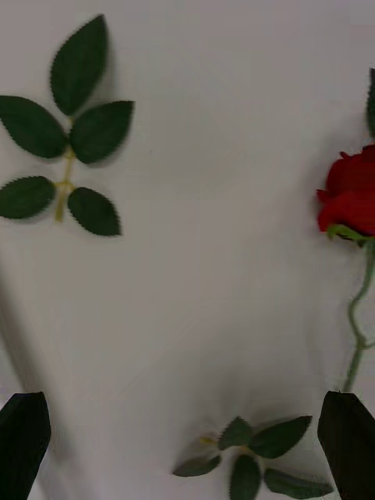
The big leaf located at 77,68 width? 3.4 cm
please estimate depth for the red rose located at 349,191 20.9 cm
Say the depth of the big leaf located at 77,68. 21.8 cm
